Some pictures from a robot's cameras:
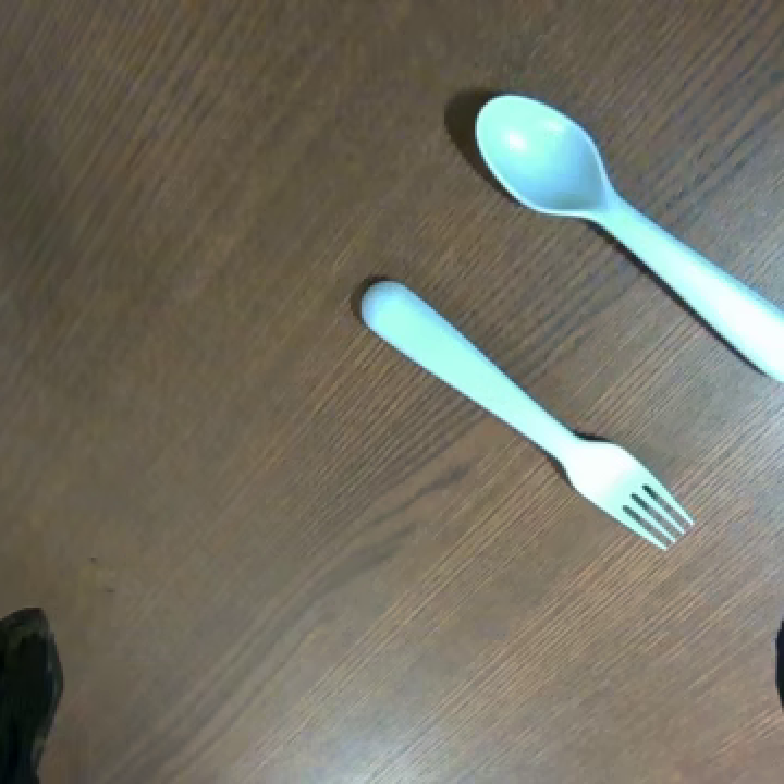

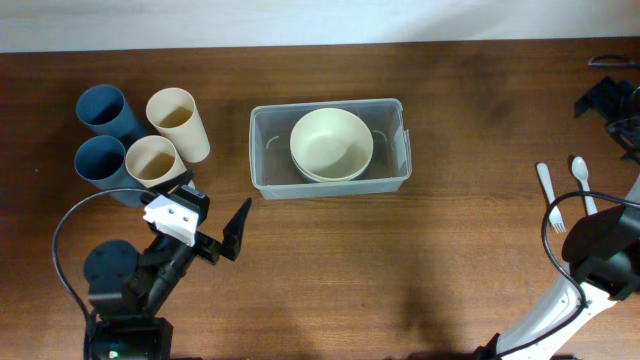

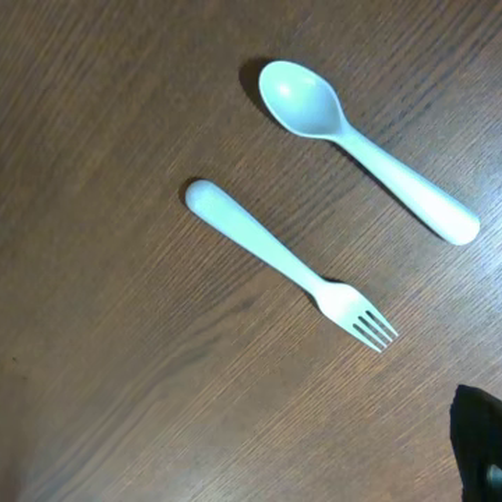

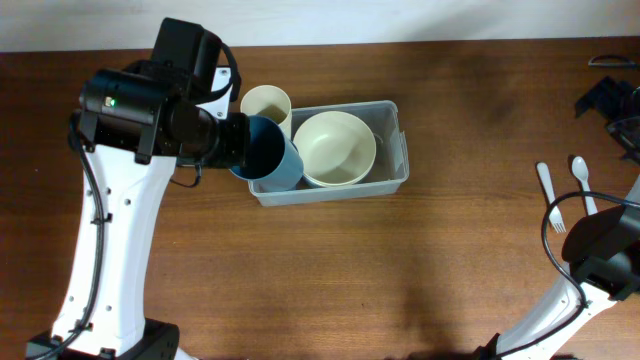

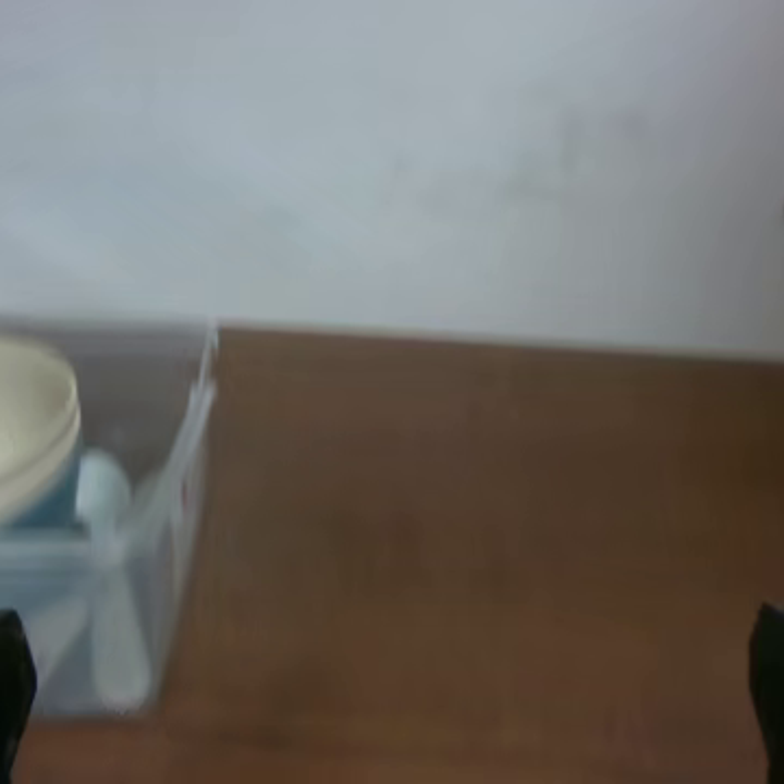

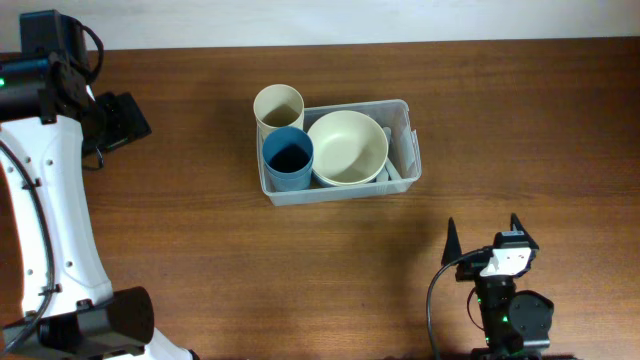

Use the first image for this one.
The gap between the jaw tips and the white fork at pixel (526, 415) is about 20.3cm.
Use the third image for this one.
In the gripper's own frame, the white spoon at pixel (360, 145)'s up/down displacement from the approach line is 1.7cm up.
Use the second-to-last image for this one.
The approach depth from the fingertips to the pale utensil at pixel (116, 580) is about 11.5cm.
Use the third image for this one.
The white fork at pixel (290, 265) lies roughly 20.4cm from the fingertips.
